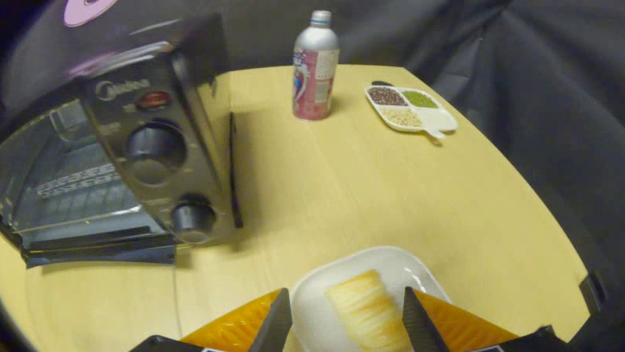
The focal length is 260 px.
- the point at 429,187 observed depth: 31 cm
- farther from camera (the food @ 367,316 vs the point at 438,87): the point at 438,87
- distance between the white plate @ 322,336 and the light wooden counter @ 346,187: 19 cm
- farther of the white divided tray @ 410,108 and the light wooden counter @ 346,187: the white divided tray
